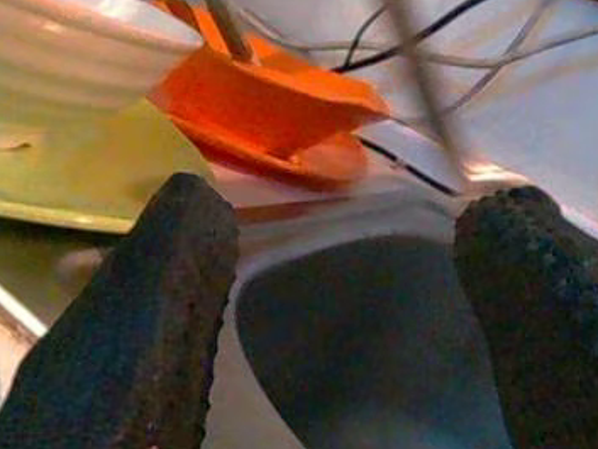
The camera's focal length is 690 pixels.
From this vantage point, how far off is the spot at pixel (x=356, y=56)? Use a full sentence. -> Looking through the camera, the spot at pixel (x=356, y=56) is about 23.8in away.
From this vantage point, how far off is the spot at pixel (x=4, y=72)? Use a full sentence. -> Looking through the camera, the spot at pixel (x=4, y=72) is about 8.2in away.
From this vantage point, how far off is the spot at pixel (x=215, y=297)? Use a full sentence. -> Looking through the camera, the spot at pixel (x=215, y=297) is about 3.5in away.
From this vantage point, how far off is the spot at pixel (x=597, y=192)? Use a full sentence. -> Looking through the camera, the spot at pixel (x=597, y=192) is about 20.9in away.
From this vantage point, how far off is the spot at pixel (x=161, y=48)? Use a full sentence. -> Looking through the camera, the spot at pixel (x=161, y=48) is about 9.2in away.
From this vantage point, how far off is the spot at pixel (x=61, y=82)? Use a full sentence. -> Looking through the camera, the spot at pixel (x=61, y=82) is about 8.7in away.
